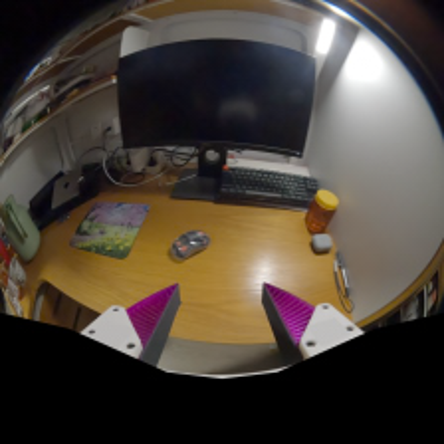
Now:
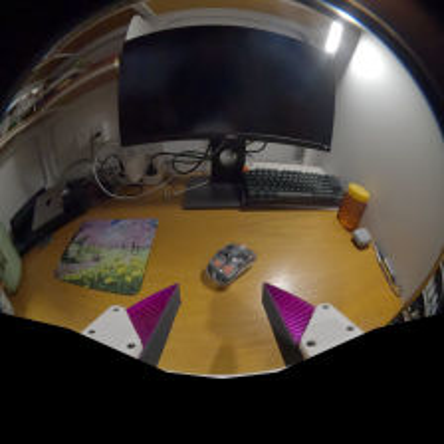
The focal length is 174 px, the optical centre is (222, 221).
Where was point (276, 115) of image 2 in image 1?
[246, 126]
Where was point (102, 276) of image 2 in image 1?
[104, 245]
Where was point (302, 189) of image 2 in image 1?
[272, 189]
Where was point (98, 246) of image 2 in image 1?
[104, 223]
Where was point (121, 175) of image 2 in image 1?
[129, 163]
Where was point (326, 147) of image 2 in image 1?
[298, 154]
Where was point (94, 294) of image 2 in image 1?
[97, 257]
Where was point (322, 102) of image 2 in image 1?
[296, 110]
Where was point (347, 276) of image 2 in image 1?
[289, 274]
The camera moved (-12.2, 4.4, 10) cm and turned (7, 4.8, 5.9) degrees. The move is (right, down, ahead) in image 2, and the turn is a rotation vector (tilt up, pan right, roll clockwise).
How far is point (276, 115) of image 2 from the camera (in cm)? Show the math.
Same point in image 1: (246, 126)
Lens distortion: too large to triangulate
Estimated depth ≈ 33.9 cm
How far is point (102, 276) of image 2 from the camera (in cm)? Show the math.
Same point in image 1: (104, 245)
Lens distortion: too large to triangulate
Estimated depth ≈ 26.9 cm
